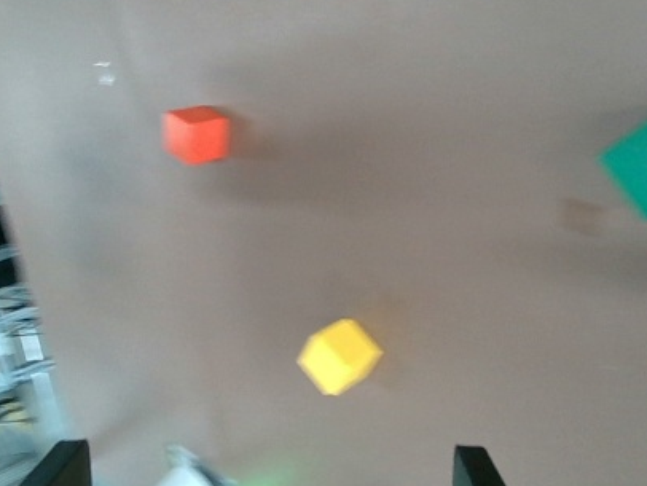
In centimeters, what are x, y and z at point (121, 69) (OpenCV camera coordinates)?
(-28.1, -24.2, 85.0)

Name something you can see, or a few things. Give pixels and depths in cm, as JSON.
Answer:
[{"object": "yellow cube", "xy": [341, 356], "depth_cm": 62.4}, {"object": "orange-red cube", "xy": [198, 134], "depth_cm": 69.3}]

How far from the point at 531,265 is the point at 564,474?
18.2cm

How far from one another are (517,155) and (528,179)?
0.020m

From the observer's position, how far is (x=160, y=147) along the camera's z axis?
838mm

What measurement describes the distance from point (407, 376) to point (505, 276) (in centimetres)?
17.3

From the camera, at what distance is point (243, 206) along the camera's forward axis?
2.419ft

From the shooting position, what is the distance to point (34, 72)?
42.64 inches

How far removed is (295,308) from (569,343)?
1.094 ft

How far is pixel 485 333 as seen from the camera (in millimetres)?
530

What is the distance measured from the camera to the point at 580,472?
50.2cm

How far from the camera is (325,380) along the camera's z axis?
0.638 meters

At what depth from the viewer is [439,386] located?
58.9 cm

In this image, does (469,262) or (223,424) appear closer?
(469,262)

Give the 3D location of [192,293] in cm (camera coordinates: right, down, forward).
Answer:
(-19.2, 7.4, 90.0)

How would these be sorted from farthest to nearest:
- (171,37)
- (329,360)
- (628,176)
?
(171,37), (329,360), (628,176)

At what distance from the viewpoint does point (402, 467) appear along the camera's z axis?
0.667 metres

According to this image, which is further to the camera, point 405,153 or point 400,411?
point 400,411
